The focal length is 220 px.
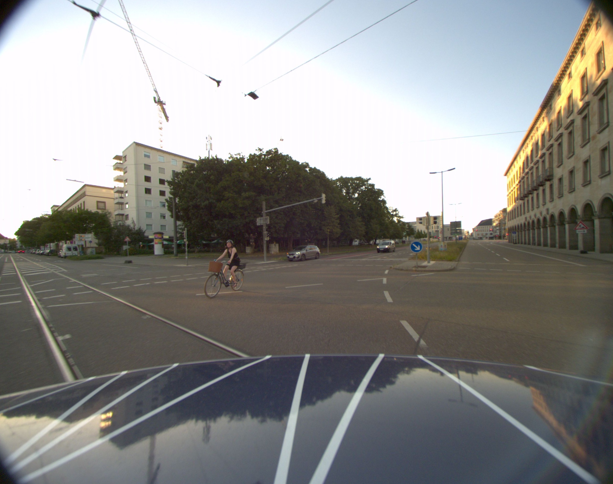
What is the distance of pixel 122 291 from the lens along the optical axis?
8.49 meters

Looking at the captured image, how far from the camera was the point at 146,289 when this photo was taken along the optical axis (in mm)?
8742

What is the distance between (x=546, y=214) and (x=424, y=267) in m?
35.2

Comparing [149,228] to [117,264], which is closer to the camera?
[117,264]

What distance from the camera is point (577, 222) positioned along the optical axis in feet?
65.0

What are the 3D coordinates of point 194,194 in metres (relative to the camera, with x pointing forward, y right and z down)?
(28.39, -14.29, -6.08)

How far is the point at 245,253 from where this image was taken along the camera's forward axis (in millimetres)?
32902

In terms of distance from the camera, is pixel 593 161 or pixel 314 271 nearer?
pixel 314 271

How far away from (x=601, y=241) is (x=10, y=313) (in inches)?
1420

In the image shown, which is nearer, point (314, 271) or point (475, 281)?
point (475, 281)

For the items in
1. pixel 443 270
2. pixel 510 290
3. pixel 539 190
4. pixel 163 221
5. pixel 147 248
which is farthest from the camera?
pixel 163 221

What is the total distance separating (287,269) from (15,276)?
58.3ft

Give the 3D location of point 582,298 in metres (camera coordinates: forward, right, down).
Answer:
(6.16, 7.90, 1.60)

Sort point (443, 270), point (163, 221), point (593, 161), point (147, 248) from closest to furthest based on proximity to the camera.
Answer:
point (443, 270) < point (593, 161) < point (147, 248) < point (163, 221)

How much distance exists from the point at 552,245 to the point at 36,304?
161 ft

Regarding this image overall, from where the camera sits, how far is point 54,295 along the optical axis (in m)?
7.97

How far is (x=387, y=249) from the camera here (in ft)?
104

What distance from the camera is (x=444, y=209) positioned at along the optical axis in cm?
2273

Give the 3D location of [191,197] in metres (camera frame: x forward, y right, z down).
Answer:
(26.47, -13.80, -5.27)

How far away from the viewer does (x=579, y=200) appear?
2217cm

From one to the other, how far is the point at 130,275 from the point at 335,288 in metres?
13.6

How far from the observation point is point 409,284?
27.6 feet

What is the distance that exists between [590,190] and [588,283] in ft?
67.2
